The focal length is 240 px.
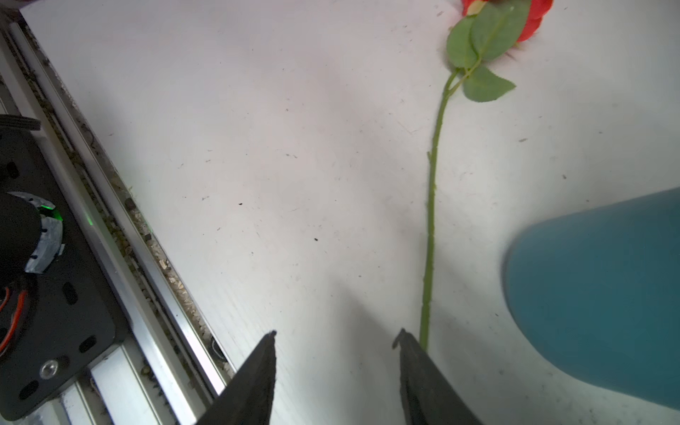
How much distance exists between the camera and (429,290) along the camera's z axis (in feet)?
0.568

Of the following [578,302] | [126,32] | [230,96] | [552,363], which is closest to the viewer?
[578,302]

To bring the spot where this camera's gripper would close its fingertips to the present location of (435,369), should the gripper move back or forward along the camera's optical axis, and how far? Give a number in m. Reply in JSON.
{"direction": "back", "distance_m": 0.021}

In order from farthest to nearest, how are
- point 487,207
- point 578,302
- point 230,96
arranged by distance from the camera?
point 230,96
point 487,207
point 578,302

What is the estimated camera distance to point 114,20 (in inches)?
9.68

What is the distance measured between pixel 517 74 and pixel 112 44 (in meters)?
0.405

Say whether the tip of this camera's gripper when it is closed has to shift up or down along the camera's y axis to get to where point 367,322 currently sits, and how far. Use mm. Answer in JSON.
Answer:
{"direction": "down", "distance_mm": 24}

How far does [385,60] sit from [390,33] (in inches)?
1.41

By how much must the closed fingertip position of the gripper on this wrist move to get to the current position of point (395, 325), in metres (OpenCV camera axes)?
(0.041, 0.026, 0.072)

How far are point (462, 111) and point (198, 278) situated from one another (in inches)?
10.18

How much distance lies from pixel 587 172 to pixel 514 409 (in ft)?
0.623

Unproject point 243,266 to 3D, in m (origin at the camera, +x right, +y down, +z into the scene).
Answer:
(-0.071, 0.040, 0.176)

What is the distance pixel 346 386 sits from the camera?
6.08 inches

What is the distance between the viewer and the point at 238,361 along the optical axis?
0.158 meters

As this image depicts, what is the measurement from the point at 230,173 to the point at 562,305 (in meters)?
0.235

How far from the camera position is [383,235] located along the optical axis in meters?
0.185

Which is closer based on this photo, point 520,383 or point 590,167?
point 520,383

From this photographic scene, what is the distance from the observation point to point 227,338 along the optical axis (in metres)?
0.162

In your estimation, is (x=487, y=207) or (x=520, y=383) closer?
(x=520, y=383)

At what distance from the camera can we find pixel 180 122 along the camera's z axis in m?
0.211

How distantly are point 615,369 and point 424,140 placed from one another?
172 millimetres

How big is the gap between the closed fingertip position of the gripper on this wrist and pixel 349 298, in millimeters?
77

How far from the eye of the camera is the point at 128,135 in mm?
206

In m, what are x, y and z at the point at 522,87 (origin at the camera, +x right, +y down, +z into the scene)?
(0.180, -0.111, 0.233)

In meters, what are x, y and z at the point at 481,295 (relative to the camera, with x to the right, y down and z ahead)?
(0.104, 0.059, 0.173)

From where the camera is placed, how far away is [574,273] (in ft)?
0.408

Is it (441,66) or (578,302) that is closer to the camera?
(578,302)
